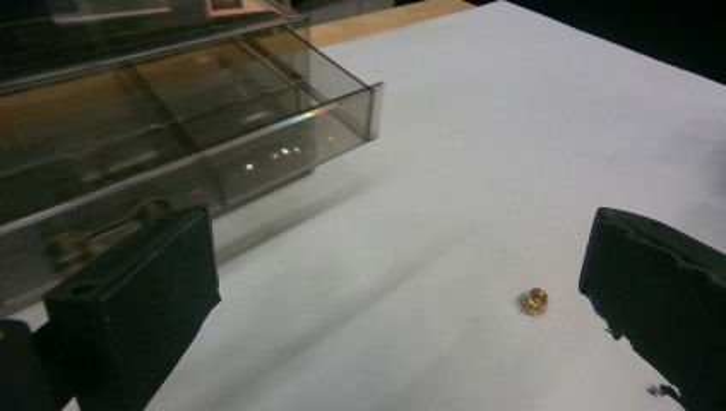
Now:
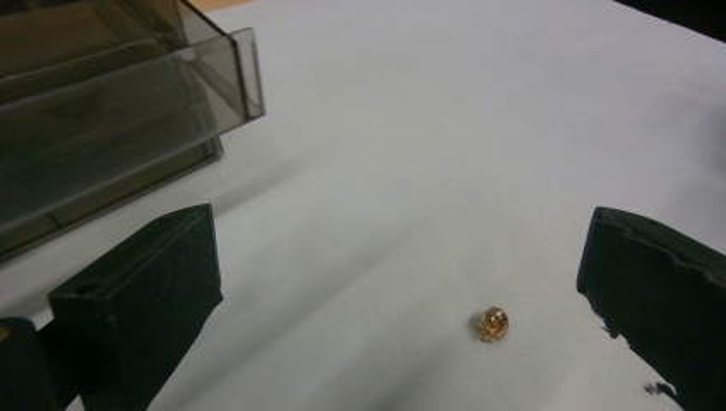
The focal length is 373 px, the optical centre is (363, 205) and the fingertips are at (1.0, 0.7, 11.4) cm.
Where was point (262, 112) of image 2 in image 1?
[374, 136]
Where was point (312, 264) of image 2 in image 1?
[387, 256]
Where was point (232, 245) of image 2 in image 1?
[320, 242]
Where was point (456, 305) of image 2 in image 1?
[505, 287]
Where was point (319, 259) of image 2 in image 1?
[392, 252]
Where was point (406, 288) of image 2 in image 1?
[464, 274]
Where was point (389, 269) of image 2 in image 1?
[449, 260]
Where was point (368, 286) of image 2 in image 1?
[434, 273]
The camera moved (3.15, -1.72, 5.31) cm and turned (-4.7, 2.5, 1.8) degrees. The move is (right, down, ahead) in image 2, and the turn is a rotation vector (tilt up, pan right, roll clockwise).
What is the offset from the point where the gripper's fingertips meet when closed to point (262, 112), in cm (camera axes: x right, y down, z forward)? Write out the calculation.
Match in image 1: (374, 136)
Lens distortion: small
Without the rotation = (374, 136) rotated by (4.7, -2.5, -1.8) degrees = (355, 104)
Shift in x = 355 - 262 = 93 px
Pixels from centre = 355 - 363 = -8 px
Depth = (focal length * move right - pixels from centre * move ahead) / shift = (373 * 3.15 - (-8) * 5.31) / 93 = (1174.95 - (-42.48)) / 93 = 1217.43 / 93 = 13.1 cm
Right of the camera = (x - centre x) * depth / focal length = (262 - 363) * 13.1 / 373 = -3.5 cm
Down from the camera = (y - centre y) * depth / focal length = (112 - 205) * 13.1 / 373 = -3.3 cm
Offset = (right, down, depth) - fingertips = (-3.5, -3.3, 13.1) - (1.0, 0.7, 11.4) = (-4.5, -4.0, 1.7) cm
Would closing now pinch that exact spot? no
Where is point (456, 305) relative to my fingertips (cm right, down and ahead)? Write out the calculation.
Match in image 1: (505, 287)
Lens distortion: small
Without the rotation = (505, 287) rotated by (4.7, -2.5, -1.8) degrees = (487, 250)
Shift in y = 250 - 305 = -55 px
Pixels from centre = 250 - 205 = 45 px
Depth = (focal length * move down - pixels from centre * move ahead) / shift = (373 * (-1.72) - 45 * 5.31) / (-55) = (-641.56 - 238.95) / (-55) = -880.51 / (-55) = 16.0 cm
Right of the camera = (x - centre x) * depth / focal length = (456 - 363) * 16.0 / 373 = 4.0 cm
Down from the camera = (y - centre y) * depth / focal length = (305 - 205) * 16.0 / 373 = 4.3 cm
Offset = (right, down, depth) - fingertips = (4.0, 4.3, 16.0) - (1.0, 0.7, 11.4) = (3.0, 3.6, 4.6) cm
Would closing now pinch that exact spot? no
